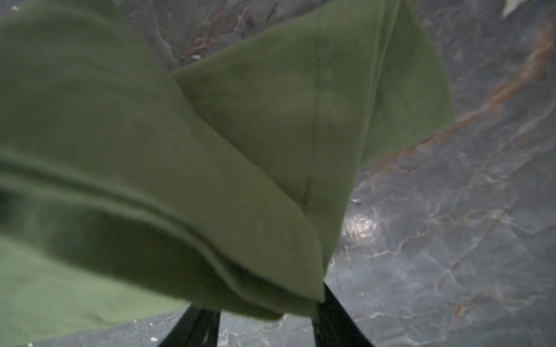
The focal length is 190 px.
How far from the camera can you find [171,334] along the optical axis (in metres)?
0.061

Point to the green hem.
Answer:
[240,150]

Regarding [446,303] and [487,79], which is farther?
[446,303]

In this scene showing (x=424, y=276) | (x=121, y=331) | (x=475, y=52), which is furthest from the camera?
(x=121, y=331)

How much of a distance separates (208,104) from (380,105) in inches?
3.31

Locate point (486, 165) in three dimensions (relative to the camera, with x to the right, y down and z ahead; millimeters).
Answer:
(99, -4, 88)

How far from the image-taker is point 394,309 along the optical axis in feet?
0.364

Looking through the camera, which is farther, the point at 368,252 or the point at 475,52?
the point at 368,252

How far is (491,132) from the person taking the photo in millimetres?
85

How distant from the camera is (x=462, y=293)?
0.102m

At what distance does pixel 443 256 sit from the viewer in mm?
100

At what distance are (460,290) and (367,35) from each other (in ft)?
0.421

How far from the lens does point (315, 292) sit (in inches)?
3.18

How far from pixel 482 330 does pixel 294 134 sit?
0.141m

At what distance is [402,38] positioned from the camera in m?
0.082

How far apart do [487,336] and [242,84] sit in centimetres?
18.1

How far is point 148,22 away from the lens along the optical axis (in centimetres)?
10.0

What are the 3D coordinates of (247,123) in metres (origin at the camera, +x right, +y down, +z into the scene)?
(-0.010, -0.024, 0.102)
